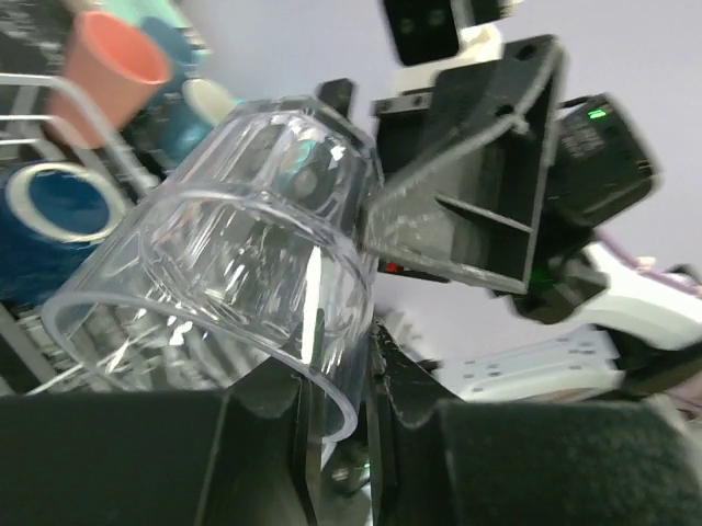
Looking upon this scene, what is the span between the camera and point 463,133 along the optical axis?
156 millimetres

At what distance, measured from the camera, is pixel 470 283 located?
161 mm

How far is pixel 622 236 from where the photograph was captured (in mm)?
688

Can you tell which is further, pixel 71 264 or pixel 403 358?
pixel 71 264

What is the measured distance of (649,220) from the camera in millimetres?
667

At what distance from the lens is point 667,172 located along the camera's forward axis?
63.4 centimetres

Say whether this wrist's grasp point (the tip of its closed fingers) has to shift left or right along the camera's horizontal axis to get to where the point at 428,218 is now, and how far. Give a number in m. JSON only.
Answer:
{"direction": "right", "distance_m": 0.027}

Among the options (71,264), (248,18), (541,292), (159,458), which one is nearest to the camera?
(159,458)

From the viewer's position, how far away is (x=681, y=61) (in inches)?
22.92

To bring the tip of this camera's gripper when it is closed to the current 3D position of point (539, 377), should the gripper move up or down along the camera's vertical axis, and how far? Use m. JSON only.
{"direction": "down", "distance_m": 0.102}

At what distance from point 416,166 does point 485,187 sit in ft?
0.118

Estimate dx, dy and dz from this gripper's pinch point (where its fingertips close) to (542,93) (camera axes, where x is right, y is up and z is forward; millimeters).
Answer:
(77, 88, 19)

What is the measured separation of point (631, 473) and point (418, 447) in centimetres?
2.5

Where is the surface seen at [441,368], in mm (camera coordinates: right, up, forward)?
(108, -124, 520)

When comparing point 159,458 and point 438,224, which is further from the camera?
point 438,224

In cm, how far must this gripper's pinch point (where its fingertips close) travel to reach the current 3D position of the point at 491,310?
71.5

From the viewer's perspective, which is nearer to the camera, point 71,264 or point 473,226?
point 473,226

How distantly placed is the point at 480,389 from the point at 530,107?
38.1 cm

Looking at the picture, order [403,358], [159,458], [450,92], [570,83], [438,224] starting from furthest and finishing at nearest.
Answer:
[570,83], [450,92], [438,224], [403,358], [159,458]

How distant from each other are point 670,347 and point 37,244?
1.839 ft

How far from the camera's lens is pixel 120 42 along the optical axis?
45.1 centimetres

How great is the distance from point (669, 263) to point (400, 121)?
66.6cm

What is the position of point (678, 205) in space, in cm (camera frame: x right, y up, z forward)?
(49.8, 9.4, 64.6)

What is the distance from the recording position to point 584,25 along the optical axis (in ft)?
1.981

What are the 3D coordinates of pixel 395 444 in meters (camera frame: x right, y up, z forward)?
(0.007, -0.031, 0.073)

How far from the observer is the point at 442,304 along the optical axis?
840 mm

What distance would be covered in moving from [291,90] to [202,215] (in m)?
0.741
